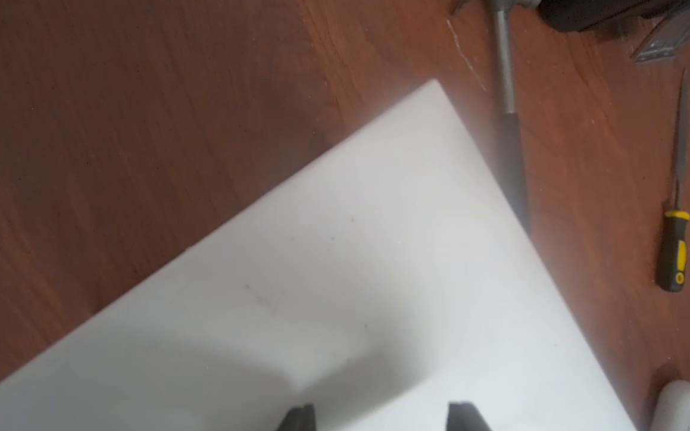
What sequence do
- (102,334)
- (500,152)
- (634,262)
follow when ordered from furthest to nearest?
(634,262), (500,152), (102,334)

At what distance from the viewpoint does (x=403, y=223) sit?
0.107 meters

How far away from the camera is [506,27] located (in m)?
0.255

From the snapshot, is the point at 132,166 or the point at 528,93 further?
the point at 528,93

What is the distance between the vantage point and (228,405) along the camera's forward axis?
0.100 m

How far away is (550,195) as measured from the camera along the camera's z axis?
27.8 centimetres

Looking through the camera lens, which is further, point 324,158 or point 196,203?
point 196,203

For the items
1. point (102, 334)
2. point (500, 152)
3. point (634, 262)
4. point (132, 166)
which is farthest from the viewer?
point (634, 262)

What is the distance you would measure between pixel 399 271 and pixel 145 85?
0.182 metres

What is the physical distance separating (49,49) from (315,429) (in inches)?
8.54

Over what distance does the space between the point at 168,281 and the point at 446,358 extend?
73 mm

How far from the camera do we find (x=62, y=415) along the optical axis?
95mm

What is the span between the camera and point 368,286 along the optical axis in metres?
0.105

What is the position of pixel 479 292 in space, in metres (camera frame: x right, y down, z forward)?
(0.040, 0.021, 0.115)

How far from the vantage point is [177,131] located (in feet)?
0.735

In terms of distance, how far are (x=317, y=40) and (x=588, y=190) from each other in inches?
8.74

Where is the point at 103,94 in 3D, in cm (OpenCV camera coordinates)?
(-12.2, -5.9, 21.6)

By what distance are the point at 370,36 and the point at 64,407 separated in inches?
8.65

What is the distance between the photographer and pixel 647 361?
306mm

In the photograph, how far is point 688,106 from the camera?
300 mm

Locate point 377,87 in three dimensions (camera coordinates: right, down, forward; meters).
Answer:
(0.021, -0.076, 0.246)

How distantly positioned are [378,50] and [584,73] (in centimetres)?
16.2

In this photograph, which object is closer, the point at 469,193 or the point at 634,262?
the point at 469,193
